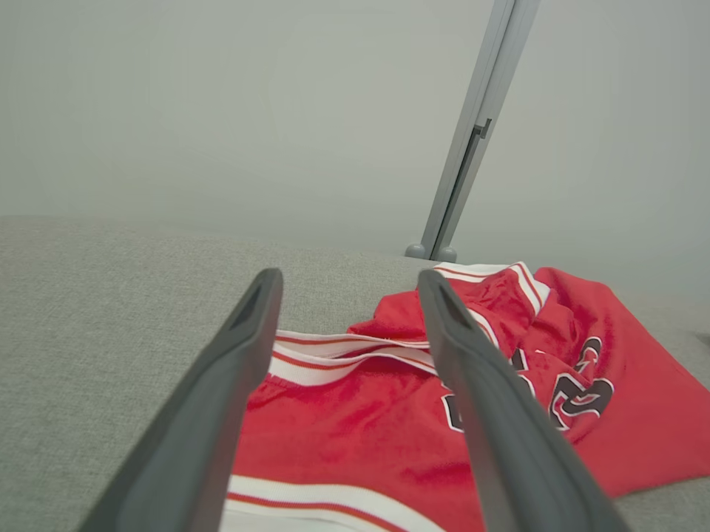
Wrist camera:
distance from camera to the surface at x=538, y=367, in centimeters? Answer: The distance from the camera to the surface at x=538, y=367 is 24.6 cm.
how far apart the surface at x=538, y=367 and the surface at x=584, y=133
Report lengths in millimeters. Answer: Measured point to point, the surface at x=538, y=367 and the surface at x=584, y=133 are 561 mm apart.
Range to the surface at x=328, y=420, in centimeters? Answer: The distance from the camera to the surface at x=328, y=420 is 21.5 cm.
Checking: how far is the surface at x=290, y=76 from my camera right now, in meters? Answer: Along the camera's viewing axis, the surface at x=290, y=76 is 0.572 m out.
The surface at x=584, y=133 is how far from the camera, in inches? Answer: The camera is separated from the surface at x=584, y=133 by 24.5 in.
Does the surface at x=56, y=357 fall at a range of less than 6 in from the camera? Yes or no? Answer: No
